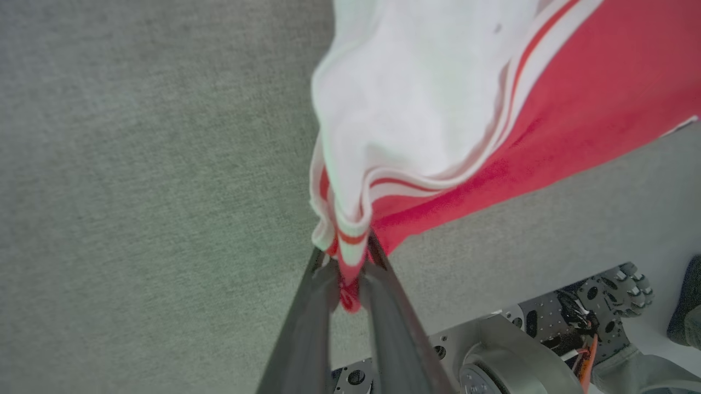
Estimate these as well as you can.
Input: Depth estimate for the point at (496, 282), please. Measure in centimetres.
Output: 15.5
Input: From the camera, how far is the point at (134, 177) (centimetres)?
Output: 9.6
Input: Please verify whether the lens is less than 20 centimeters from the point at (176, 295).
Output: Yes
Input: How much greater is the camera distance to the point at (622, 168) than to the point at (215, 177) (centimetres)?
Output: 4.5
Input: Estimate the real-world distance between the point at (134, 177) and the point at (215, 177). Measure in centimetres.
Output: 2.8
